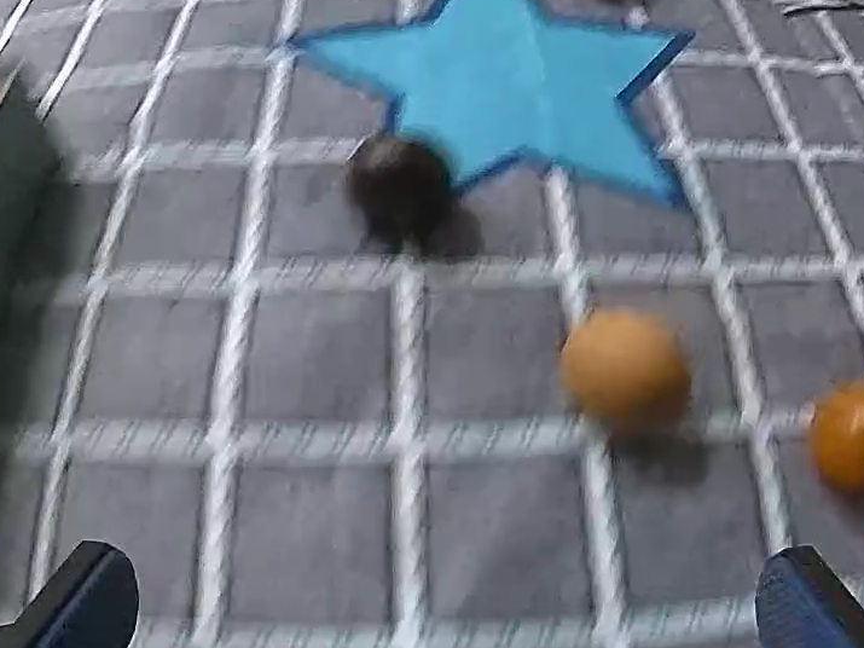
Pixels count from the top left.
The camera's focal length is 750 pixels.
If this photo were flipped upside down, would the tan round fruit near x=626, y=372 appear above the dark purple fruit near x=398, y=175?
yes
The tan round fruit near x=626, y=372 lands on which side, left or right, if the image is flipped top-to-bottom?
right
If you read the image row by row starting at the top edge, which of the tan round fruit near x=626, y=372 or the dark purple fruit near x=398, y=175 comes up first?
the dark purple fruit
